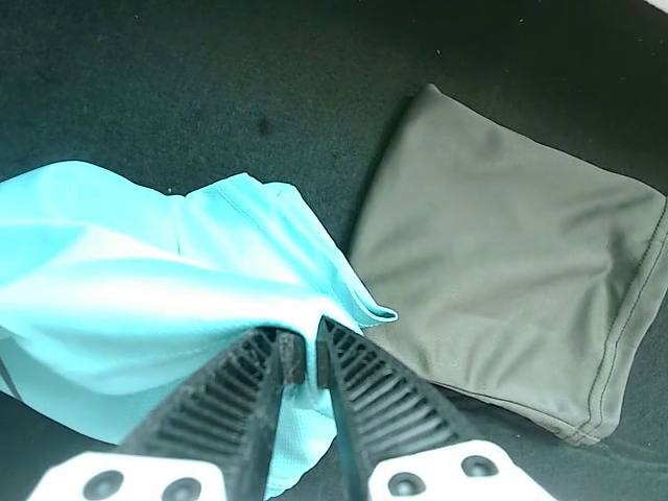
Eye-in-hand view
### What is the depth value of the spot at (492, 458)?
About 7.7 cm.

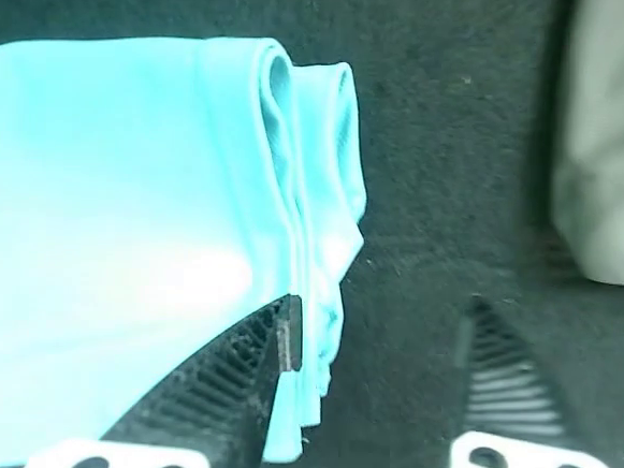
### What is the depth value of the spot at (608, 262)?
About 15.7 cm.

